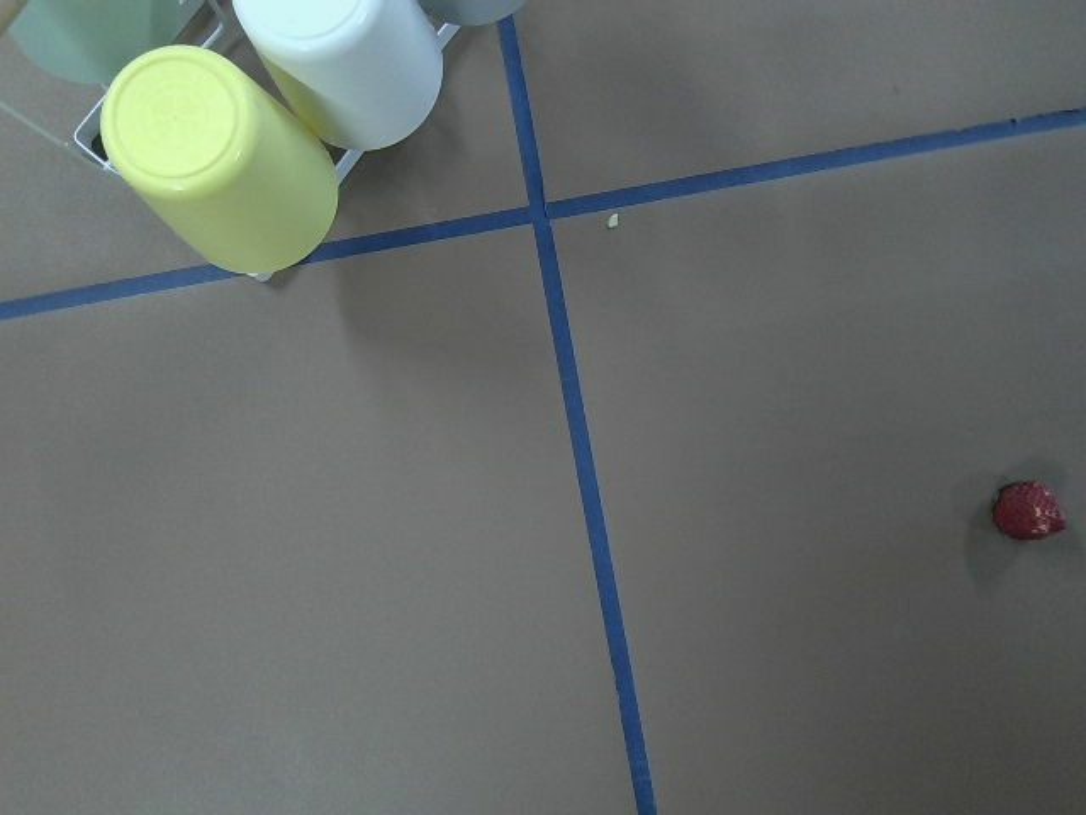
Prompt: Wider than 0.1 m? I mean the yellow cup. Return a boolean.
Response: False

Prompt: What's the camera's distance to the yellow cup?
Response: ~0.277 m.

